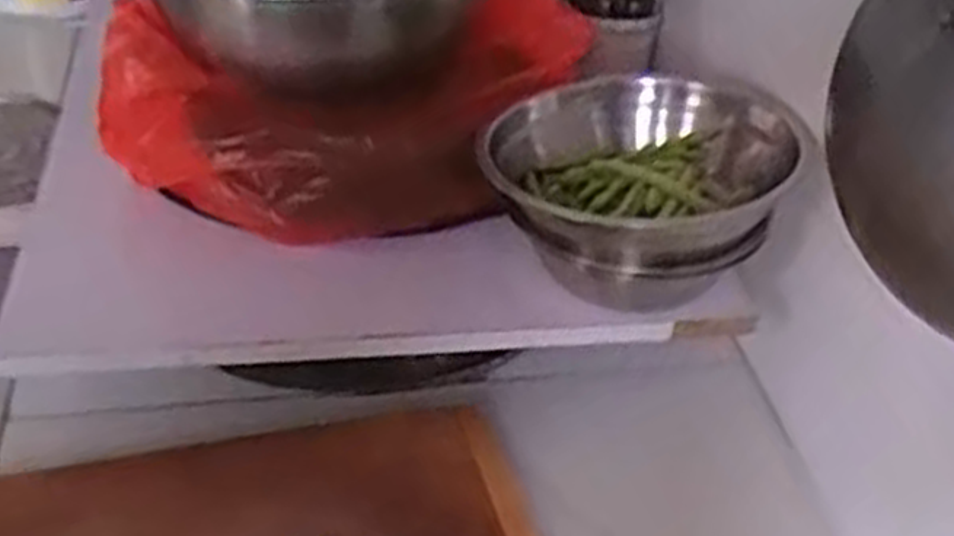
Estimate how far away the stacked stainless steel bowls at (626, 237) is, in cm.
85.6
